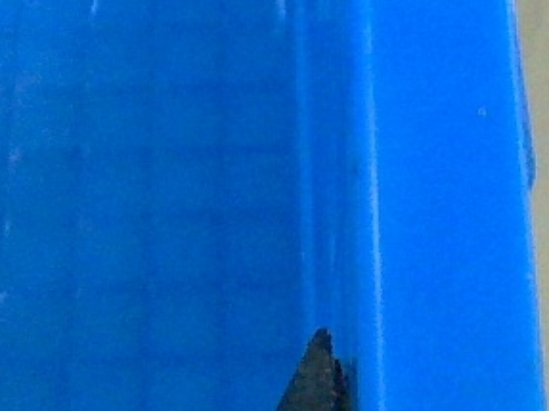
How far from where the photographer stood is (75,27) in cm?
24.8

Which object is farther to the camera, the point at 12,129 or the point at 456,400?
the point at 12,129

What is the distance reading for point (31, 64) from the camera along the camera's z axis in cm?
24.5

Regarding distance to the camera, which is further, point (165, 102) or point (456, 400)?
point (165, 102)

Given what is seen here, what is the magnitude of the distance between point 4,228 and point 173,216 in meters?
0.049

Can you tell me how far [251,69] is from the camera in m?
0.244

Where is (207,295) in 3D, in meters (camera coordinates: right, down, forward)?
(-0.019, 0.026, 0.227)

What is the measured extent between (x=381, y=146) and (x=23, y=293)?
0.583 feet

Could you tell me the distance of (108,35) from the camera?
247mm

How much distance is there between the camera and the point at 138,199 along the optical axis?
0.769 ft

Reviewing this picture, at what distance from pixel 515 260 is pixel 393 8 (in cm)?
2.8

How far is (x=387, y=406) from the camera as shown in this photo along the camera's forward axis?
0.228ft

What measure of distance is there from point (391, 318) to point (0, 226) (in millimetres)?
186

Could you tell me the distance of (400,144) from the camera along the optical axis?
7.3cm

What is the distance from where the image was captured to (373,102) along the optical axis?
7.4 centimetres

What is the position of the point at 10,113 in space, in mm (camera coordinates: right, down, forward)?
(-81, -28, 242)

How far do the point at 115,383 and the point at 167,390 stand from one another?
0.58 inches

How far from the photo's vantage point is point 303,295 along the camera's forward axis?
0.230 m

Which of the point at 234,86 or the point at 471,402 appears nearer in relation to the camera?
the point at 471,402

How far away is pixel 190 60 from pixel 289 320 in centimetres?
8.8

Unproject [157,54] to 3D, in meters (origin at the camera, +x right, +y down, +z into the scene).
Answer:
(-0.037, -0.048, 0.246)
